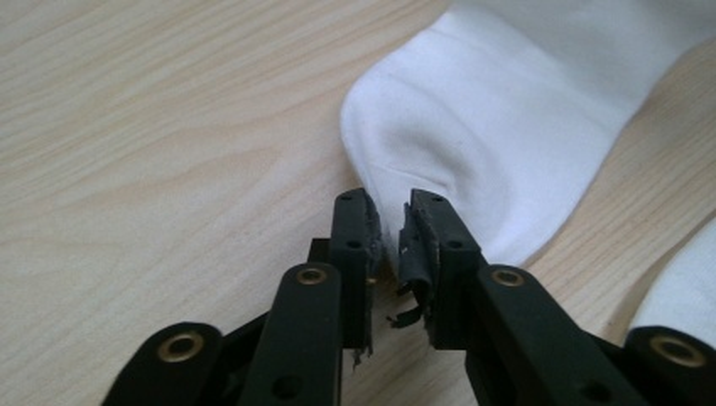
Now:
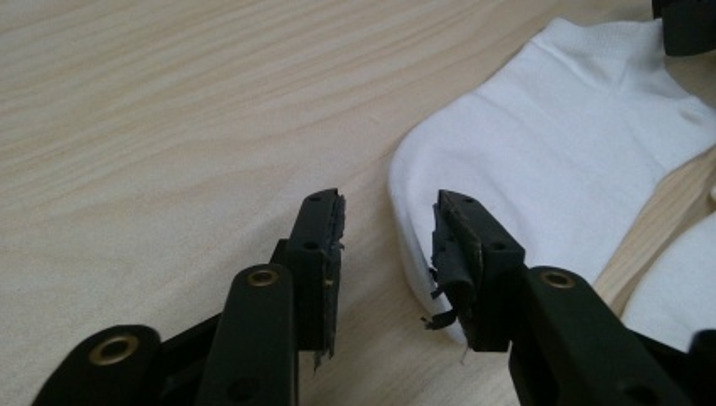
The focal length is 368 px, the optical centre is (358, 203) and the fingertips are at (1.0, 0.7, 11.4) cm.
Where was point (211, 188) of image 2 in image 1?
[200, 173]
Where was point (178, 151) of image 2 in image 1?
[171, 139]
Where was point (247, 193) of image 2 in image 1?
[234, 176]
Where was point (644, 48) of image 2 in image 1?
out of view
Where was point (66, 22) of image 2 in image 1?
[77, 27]
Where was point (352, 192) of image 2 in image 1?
[338, 170]
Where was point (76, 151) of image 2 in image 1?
[81, 145]
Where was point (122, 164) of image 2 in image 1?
[120, 155]
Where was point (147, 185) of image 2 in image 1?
[142, 173]
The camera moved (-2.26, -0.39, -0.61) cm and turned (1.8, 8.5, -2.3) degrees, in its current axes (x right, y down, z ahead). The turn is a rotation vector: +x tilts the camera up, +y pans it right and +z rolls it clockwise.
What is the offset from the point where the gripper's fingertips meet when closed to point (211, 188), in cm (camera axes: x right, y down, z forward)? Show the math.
Match in image 1: (200, 173)
Lens distortion: small
Without the rotation = (200, 173) rotated by (-1.8, -8.5, 2.3) degrees = (132, 175)
Shift in x = 132 - 211 = -79 px
Pixels from centre = 132 - 358 = -226 px
Depth = (focal length × move right - pixels from centre × move ahead) / shift = (368 × (-2.26) - (-226) × (-0.61)) / (-79) = (-831.68 - 137.86) / (-79) = -969.54 / (-79) = 12.3 cm
Right of the camera = (x - centre x) × depth / focal length = (211 - 358) × 12.3 / 368 = -4.9 cm
Down from the camera = (y - centre y) × depth / focal length = (188 - 203) × 12.3 / 368 = -0.5 cm
From the fingertips = (right, down, depth) - fingertips = (-4.9, -0.5, 12.3) - (1.0, 0.7, 11.4) = (-5.9, -1.2, 0.9) cm
Between the fingers? no
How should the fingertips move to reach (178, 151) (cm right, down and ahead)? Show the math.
Match in image 1: (171, 139)
Lens distortion: small
Without the rotation = (171, 139) rotated by (-1.8, -8.5, 2.3) degrees = (100, 136)
Shift in x = 100 - 178 = -78 px
Pixels from centre = 100 - 358 = -258 px
Depth = (focal length × move right - pixels from centre × move ahead) / shift = (368 × (-2.26) - (-258) × (-0.61)) / (-78) = (-831.68 - 157.38) / (-78) = -989.06 / (-78) = 12.7 cm
Right of the camera = (x - centre x) × depth / focal length = (178 - 358) × 12.7 / 368 = -6.2 cm
Down from the camera = (y - centre y) × depth / focal length = (151 - 203) × 12.7 / 368 = -1.8 cm
From the fingertips = (right, down, depth) - fingertips = (-6.2, -1.8, 12.7) - (1.0, 0.7, 11.4) = (-7.2, -2.5, 1.3) cm
Between the fingers? no
